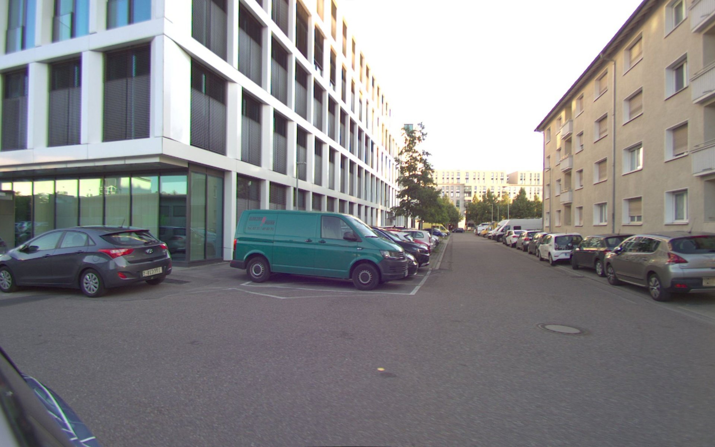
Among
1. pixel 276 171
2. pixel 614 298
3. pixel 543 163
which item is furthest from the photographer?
pixel 543 163

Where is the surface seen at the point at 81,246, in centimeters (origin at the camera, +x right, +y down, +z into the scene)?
(-578, 49, 794)

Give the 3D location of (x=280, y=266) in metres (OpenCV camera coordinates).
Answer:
(-1.87, 1.12, 9.71)

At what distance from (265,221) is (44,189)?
2773 inches

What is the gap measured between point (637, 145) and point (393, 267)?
61.0 feet

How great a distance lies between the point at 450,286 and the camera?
10.3 metres

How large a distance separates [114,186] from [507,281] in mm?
81221

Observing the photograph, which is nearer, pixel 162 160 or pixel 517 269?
pixel 162 160

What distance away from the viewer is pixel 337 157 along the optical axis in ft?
90.3

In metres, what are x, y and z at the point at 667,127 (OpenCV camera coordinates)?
(14.16, -4.12, 16.65)

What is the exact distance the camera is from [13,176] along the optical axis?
15.3m

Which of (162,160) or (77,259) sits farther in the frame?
(162,160)

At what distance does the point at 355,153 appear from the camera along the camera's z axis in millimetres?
32516

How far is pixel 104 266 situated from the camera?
25.0 ft

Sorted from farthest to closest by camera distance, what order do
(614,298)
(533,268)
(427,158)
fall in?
(427,158) → (533,268) → (614,298)

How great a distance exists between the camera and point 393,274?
29.6 feet

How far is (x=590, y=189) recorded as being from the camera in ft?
84.8

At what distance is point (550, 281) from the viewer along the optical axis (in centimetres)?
1184

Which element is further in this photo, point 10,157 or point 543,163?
point 543,163

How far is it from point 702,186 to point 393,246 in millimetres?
13555

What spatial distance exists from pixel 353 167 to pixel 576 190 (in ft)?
58.4

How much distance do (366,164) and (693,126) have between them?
26.0 metres

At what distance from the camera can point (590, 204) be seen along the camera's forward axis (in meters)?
25.9
